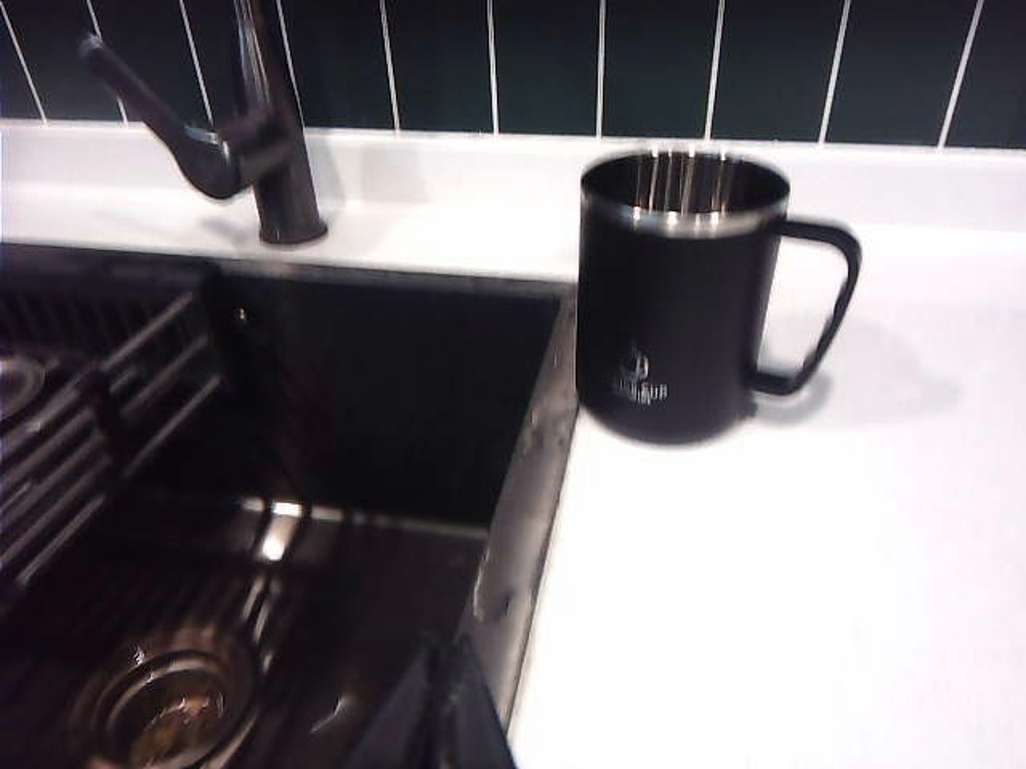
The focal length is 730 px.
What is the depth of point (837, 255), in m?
0.492
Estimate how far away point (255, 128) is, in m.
0.472
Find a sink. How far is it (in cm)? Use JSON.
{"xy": [387, 386], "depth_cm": 50.3}
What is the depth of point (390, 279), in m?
0.469
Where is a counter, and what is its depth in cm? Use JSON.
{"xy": [802, 547], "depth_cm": 28.2}
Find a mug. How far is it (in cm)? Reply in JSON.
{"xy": [682, 295], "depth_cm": 28.9}
